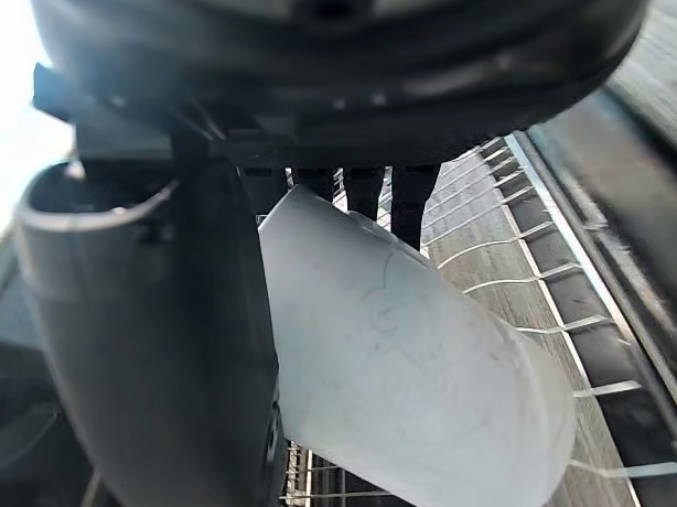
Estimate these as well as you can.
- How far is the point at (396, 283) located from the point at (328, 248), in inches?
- 0.8 in
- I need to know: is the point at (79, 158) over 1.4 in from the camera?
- Yep
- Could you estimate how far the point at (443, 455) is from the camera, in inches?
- 3.2 in
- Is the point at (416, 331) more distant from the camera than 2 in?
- Yep
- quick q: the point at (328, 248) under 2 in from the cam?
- Nope
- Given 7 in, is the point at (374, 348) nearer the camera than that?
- Yep
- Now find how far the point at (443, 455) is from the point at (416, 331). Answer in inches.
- 1.2 in
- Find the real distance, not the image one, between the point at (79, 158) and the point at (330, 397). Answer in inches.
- 2.6 in
